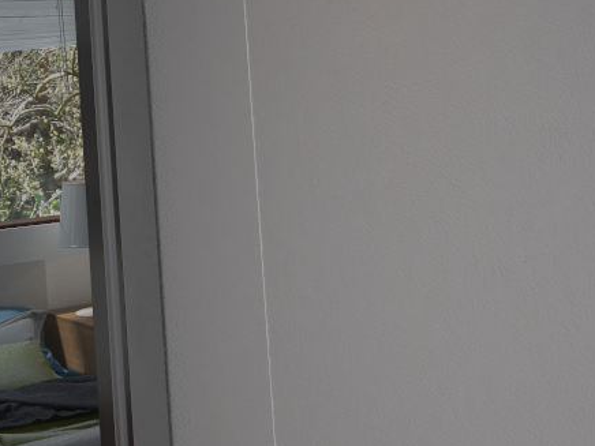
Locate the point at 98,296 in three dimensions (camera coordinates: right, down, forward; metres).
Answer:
(-0.24, 0.09, 1.45)

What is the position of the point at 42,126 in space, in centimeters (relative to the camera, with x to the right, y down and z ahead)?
(-122, -46, 570)

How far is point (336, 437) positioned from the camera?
3.81 ft

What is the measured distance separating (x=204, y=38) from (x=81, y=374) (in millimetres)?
4103

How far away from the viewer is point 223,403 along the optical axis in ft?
4.39

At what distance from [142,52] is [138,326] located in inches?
12.6

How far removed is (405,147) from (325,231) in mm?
152

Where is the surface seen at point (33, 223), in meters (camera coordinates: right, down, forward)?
(-1.22, 0.00, 5.57)

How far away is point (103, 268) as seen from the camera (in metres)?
1.43

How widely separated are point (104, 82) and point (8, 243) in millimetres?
4250

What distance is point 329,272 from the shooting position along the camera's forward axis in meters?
1.14

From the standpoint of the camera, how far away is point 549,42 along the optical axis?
0.86m

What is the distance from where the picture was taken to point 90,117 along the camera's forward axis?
1.42 metres

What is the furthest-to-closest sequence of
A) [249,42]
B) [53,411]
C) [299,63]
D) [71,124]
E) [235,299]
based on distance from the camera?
[71,124], [53,411], [235,299], [249,42], [299,63]

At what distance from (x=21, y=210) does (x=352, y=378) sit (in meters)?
4.74

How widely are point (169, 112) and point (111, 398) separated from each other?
0.35m

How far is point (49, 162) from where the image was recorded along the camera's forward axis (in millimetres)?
5726

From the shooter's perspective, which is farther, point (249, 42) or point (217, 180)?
point (217, 180)

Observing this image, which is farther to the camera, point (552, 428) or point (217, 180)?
point (217, 180)

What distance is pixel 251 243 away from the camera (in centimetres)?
125

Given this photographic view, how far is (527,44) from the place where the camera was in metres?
0.88

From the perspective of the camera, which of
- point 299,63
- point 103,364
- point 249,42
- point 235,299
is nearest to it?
point 299,63

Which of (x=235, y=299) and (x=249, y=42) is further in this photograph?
(x=235, y=299)
